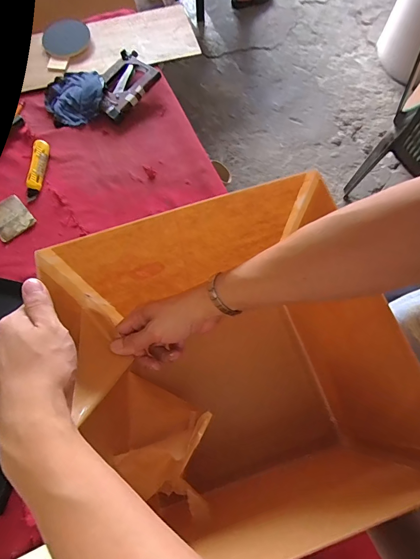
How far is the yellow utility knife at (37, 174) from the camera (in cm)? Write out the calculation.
Opposite edges: (42, 140), (30, 203)
Actual size across the view ≈ 13.9 cm
Apparent size = √((42 − 30)² + (203 − 140)²) = 64 px
Focal length ≈ 340 px
Depth = focal length × actual size ÷ apparent size = 340 × 13.9 ÷ 64 = 73.8 cm
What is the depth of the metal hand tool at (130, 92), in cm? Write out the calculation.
Opposite edges: (143, 62), (101, 111)
Actual size across the view ≈ 15.7 cm
Apparent size = √((143 − 101)² + (111 − 62)²) = 65 px
Depth = focal length × actual size ÷ apparent size = 340 × 15.7 ÷ 65 = 82.1 cm
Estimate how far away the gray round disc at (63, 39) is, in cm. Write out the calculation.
Opposite edges: (41, 39), (90, 39)
Actual size across the view ≈ 12.6 cm
Apparent size = 90 − 41 = 49 px
Depth = focal length × actual size ÷ apparent size = 340 × 12.6 ÷ 49 = 87.4 cm
